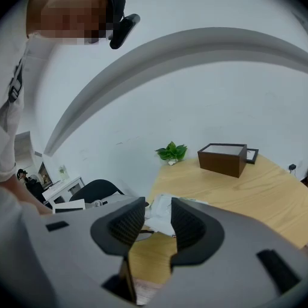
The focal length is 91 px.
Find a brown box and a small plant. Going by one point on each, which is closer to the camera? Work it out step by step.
Brown box: at (222, 158), depth: about 33.2 cm
Small plant: at (171, 151), depth: about 58.9 cm
Compare the depths: 33.2 < 58.9
Closer: brown box
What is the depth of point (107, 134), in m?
0.748
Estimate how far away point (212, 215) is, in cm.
6.0
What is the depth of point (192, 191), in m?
0.339
